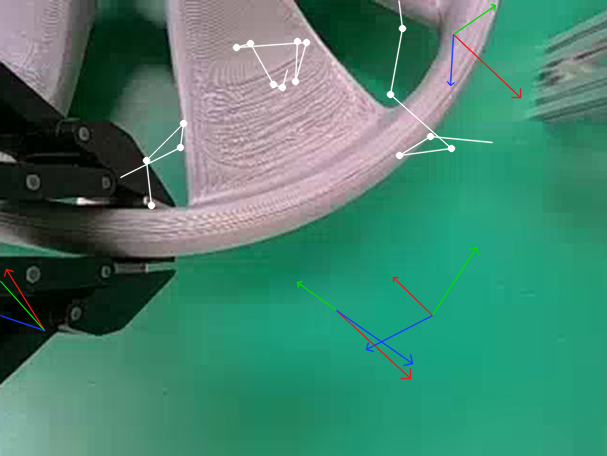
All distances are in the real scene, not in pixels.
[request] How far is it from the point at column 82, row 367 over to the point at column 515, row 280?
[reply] In the real scene, the point at column 82, row 367 and the point at column 515, row 280 are separated by 0.269 m, point to point.
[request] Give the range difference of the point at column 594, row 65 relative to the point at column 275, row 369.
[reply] The point at column 594, row 65 sits deeper in the scene than the point at column 275, row 369, by 0.049 m.
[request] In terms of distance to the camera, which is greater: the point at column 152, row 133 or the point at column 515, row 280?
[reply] Depth comparison of the point at column 152, row 133 and the point at column 515, row 280: the farther is the point at column 515, row 280.
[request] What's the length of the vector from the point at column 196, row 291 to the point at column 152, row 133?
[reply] The point at column 196, row 291 and the point at column 152, row 133 are 0.086 m apart.
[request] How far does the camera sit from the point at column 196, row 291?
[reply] From where the picture was taken, the point at column 196, row 291 is about 0.214 m away.
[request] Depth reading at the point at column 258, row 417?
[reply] The image puts the point at column 258, row 417 at a depth of 0.224 m.
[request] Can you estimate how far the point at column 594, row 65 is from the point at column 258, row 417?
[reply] The 3D distance between the point at column 258, row 417 and the point at column 594, row 65 comes to 0.323 m.
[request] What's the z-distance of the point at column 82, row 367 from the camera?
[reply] From the viewpoint of this photo, the point at column 82, row 367 is 0.200 m away.
